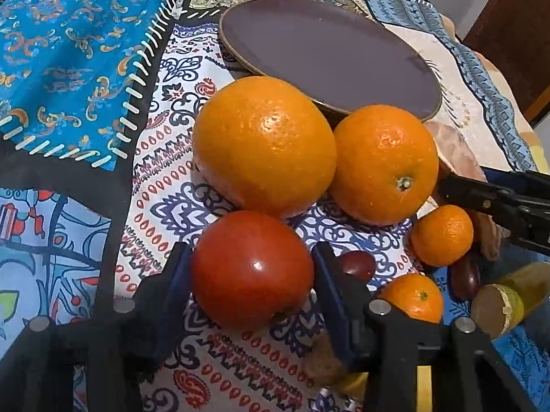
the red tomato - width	1.7 inches
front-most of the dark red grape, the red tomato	the red tomato
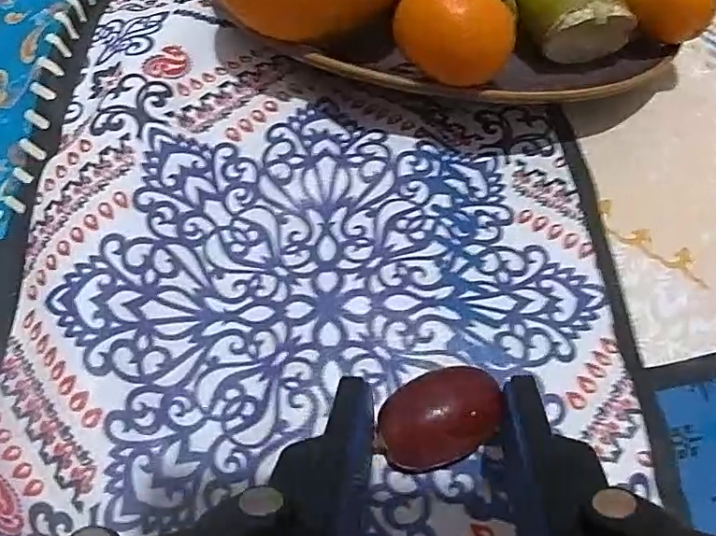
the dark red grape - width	1.1 inches
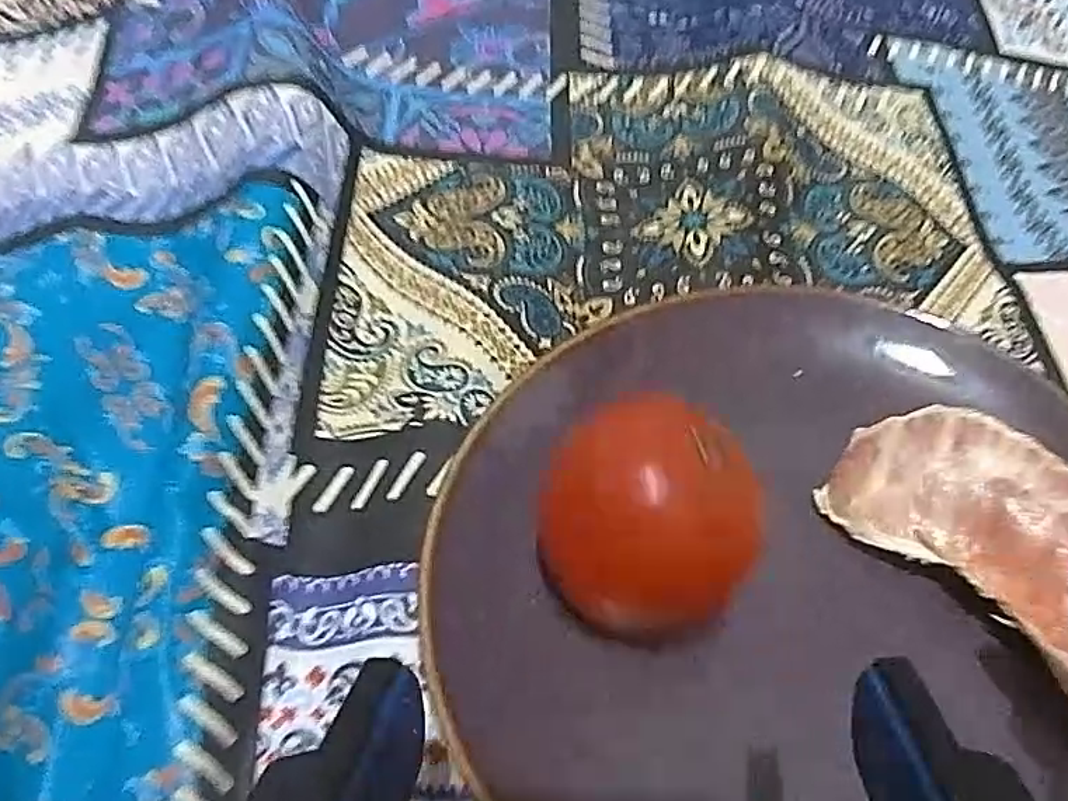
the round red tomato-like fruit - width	1.9 inches
